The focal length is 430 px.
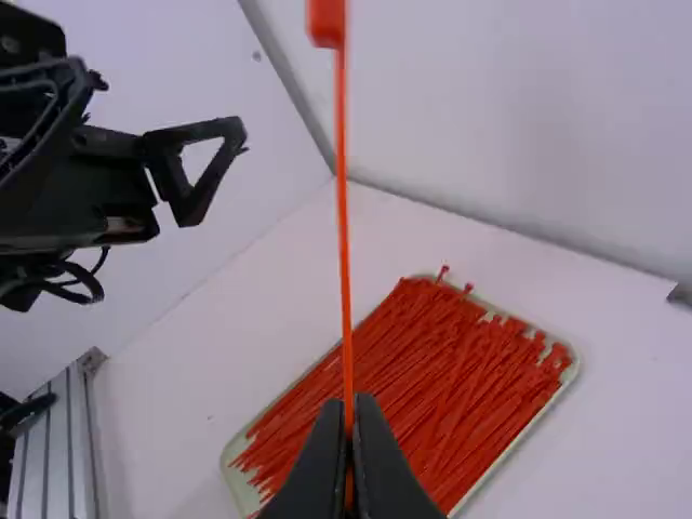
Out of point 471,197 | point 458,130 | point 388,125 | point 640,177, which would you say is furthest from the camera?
point 388,125

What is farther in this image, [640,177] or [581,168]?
[581,168]

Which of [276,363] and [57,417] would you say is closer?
[276,363]

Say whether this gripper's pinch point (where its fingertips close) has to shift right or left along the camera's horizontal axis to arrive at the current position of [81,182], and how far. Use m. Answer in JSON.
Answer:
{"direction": "left", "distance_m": 0.148}

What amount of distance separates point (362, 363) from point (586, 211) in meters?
0.33

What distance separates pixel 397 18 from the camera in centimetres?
54.8

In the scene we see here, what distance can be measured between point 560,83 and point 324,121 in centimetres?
54.6

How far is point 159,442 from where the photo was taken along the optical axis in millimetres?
611

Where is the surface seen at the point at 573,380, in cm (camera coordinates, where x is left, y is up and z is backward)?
(-22.7, -11.6, -42.2)

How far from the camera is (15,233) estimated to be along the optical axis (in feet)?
0.60

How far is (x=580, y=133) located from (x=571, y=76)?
0.06 meters

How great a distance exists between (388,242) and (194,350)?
386mm

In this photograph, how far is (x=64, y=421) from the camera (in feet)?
2.26

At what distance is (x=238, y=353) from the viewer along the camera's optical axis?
683 millimetres

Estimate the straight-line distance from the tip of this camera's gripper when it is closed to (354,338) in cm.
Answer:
48.8

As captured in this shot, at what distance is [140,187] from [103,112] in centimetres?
56.5

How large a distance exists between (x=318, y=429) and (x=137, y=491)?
622 mm

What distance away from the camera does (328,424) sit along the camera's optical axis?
0.254 feet

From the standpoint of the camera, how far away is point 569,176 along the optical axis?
1.636ft

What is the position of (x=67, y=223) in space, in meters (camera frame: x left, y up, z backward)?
(0.140, 0.021, -0.211)

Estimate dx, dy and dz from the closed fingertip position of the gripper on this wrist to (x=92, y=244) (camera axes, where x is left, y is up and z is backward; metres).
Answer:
(0.141, 0.046, -0.137)

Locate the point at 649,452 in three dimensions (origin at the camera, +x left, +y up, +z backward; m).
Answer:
(-0.254, -0.158, -0.353)

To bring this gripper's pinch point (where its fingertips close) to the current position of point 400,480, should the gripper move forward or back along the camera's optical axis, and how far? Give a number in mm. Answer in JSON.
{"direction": "back", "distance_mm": 35}

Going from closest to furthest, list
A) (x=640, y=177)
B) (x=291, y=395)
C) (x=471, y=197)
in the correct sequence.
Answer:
1. (x=640, y=177)
2. (x=291, y=395)
3. (x=471, y=197)

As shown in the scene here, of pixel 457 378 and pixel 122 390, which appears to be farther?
pixel 122 390

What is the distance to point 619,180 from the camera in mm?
450

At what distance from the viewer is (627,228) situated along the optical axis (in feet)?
1.58
